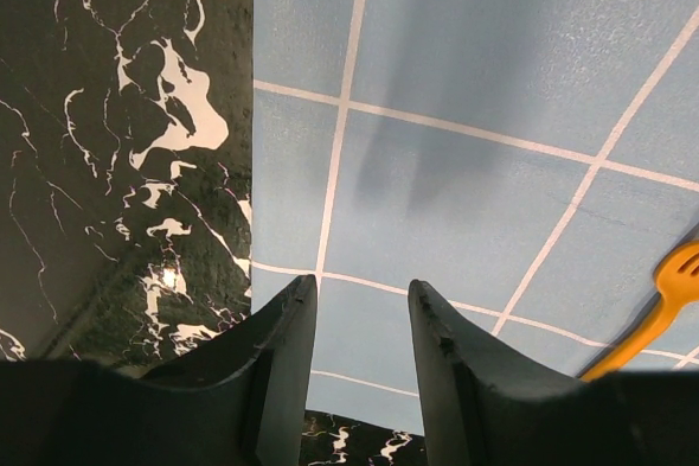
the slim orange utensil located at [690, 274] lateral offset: 12 centimeters to the right
